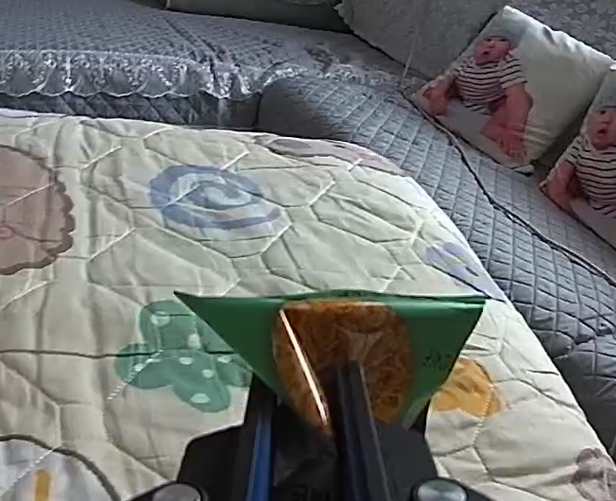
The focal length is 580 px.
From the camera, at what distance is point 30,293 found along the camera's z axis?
13.85 inches

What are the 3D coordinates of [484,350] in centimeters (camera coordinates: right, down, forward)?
(12.6, 7.1, 40.0)

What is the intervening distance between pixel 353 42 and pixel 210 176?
1.630 metres

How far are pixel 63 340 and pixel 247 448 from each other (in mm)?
275

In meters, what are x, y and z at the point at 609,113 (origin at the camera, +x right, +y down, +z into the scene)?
(0.633, -0.284, 1.080)

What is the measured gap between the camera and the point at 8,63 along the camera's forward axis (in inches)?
44.30

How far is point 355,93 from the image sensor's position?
1369mm

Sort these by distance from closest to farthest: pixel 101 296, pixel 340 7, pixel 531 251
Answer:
pixel 101 296, pixel 531 251, pixel 340 7

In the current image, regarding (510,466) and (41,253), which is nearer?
(510,466)

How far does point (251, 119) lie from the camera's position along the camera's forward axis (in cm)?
140.8

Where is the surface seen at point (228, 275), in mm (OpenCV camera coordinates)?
(-58, 18, 423)

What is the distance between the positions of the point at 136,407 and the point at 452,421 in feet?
0.608

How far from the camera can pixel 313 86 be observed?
133.3cm

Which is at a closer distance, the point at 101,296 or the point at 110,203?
the point at 101,296

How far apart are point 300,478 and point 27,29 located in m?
1.538

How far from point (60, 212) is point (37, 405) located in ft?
0.652

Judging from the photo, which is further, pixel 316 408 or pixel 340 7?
pixel 340 7

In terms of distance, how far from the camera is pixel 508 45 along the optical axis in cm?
129.8

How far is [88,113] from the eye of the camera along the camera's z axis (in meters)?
1.261

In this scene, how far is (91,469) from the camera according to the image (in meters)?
0.260

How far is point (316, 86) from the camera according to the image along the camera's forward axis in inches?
52.65

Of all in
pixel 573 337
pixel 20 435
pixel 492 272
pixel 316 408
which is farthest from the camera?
pixel 492 272

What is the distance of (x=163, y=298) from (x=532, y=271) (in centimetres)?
59.4
